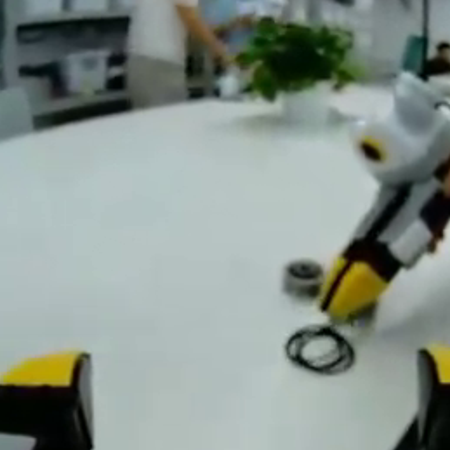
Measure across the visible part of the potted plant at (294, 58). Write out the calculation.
Physical size ≈ 27.6 cm
Edges: (256, 30), (334, 88)
Size in the image = √((334 - 256)² + (88 - 30)²) = 97 px
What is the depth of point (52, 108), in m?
2.030
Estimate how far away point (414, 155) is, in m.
0.262
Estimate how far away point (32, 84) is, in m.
2.351
